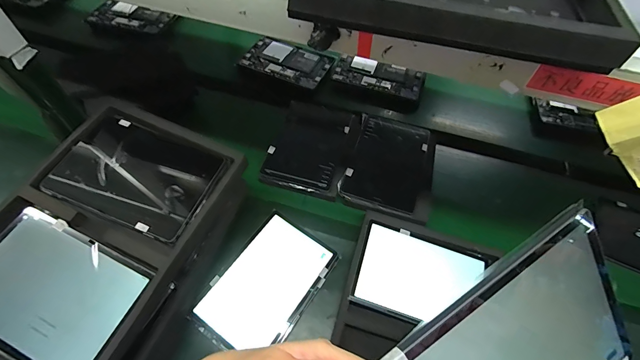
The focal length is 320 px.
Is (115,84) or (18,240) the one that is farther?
(115,84)

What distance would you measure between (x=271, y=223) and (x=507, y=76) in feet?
1.63

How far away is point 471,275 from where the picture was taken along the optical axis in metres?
0.57

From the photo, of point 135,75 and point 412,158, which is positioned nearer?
point 412,158

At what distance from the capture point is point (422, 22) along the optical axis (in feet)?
0.93

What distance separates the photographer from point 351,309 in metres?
0.58

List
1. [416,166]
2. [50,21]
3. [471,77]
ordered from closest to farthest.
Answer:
[471,77] < [416,166] < [50,21]

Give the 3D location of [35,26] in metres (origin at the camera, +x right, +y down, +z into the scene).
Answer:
(-0.888, -0.480, 1.009)

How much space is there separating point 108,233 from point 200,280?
16.7 cm

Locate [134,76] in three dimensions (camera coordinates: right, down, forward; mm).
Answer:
(-501, -278, 873)

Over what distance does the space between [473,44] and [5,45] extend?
684mm

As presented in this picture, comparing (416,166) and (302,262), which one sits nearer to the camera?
(302,262)

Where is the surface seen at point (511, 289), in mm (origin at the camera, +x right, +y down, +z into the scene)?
(316, 180, 531)

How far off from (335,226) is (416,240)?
168mm

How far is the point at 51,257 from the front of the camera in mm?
501

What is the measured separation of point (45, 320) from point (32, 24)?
3.272ft

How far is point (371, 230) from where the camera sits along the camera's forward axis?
65.4 centimetres

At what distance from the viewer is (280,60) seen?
3.293 feet

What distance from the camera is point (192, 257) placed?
21.76 inches

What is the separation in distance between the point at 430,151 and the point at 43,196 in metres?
0.79

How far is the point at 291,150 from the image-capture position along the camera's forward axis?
0.79 m

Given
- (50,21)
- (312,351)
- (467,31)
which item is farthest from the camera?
(50,21)

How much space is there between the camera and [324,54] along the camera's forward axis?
1021 mm
